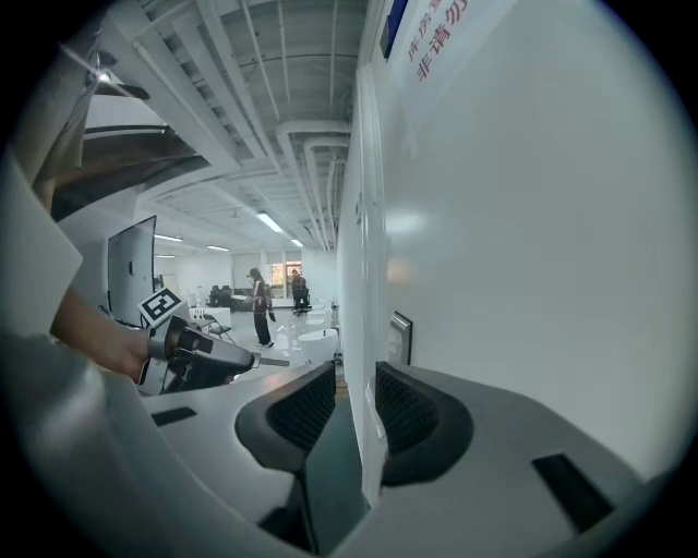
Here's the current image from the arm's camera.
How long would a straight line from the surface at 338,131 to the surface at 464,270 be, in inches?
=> Roughly 51.3 in in a straight line.
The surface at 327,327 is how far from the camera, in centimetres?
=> About 355.0 cm from the camera.
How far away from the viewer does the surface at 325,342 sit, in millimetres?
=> About 2608 mm.
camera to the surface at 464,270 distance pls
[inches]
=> Close to 5.2 in.
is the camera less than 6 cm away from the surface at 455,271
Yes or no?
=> No
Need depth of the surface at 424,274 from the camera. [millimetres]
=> 203 mm.
